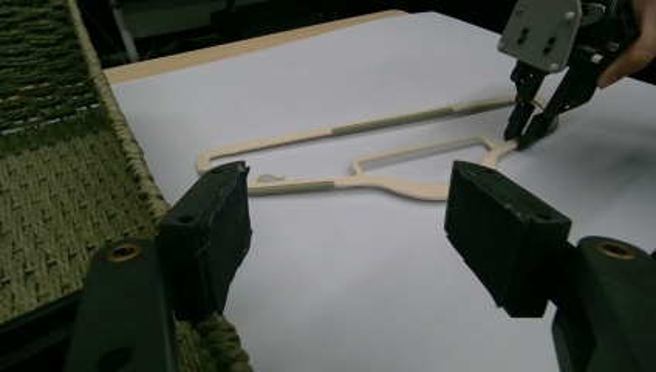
Along the camera's viewing axis, the surface at column 574, row 72 is 28.2 centimetres out.
Along the camera's viewing axis, the surface at column 33, row 210 is 25.9 centimetres out.
Along the camera's viewing axis, the surface at column 478, row 79 is 47.2 centimetres out.
Along the camera's viewing axis, the surface at column 546, row 45 is 25.8 centimetres out.
Along the camera's viewing axis, the surface at column 294, row 357 is 19.4 centimetres out.
